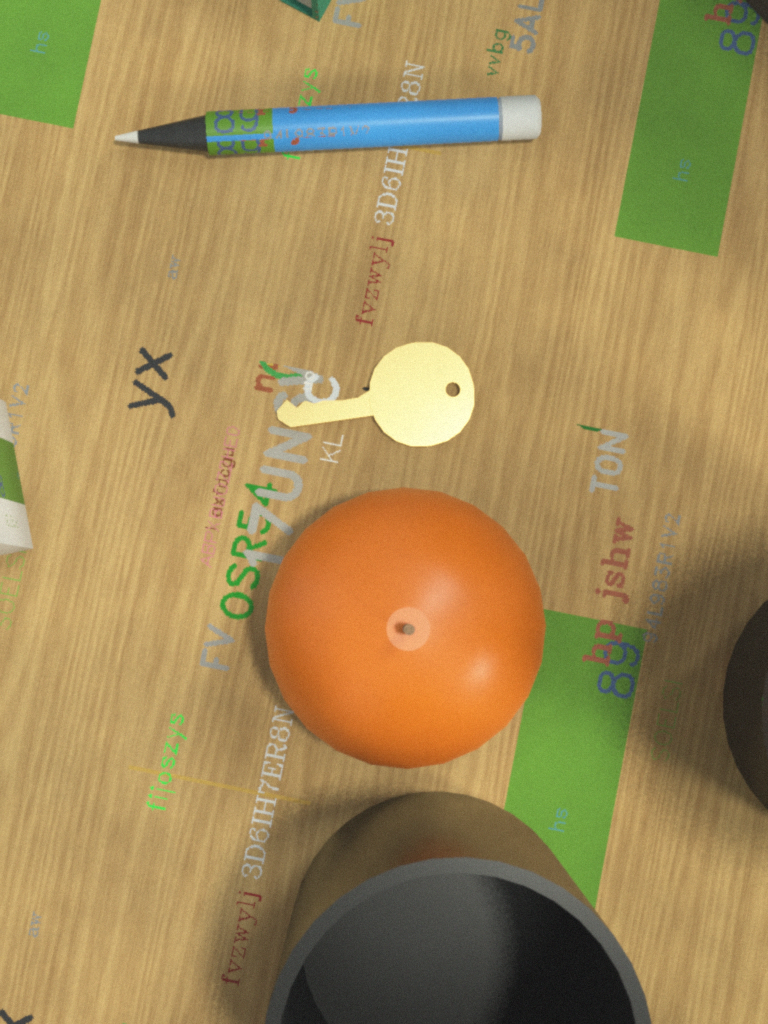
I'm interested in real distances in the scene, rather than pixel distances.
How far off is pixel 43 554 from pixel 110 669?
0.035 meters

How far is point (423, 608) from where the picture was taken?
33.5cm

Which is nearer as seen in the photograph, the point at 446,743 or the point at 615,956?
the point at 615,956

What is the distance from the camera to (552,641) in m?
0.397

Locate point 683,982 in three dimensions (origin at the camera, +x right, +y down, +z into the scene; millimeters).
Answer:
(78, 122, 391)

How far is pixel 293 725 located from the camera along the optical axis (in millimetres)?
395

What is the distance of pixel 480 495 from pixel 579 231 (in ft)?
0.249

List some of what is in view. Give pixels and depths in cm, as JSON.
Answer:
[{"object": "key", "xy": [402, 398], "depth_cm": 39.7}]

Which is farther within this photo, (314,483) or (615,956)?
(314,483)

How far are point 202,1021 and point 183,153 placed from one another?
229 mm

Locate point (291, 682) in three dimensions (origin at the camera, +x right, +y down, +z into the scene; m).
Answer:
(-0.021, 0.039, 0.349)

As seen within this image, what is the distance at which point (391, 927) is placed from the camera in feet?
1.271

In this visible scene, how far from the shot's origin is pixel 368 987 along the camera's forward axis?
387 mm

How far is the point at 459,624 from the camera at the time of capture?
13.22 inches

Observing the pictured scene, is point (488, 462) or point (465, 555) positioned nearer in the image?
point (465, 555)

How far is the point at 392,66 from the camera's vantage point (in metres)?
0.406

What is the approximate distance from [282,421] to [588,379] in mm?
82

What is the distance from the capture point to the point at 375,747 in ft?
1.133
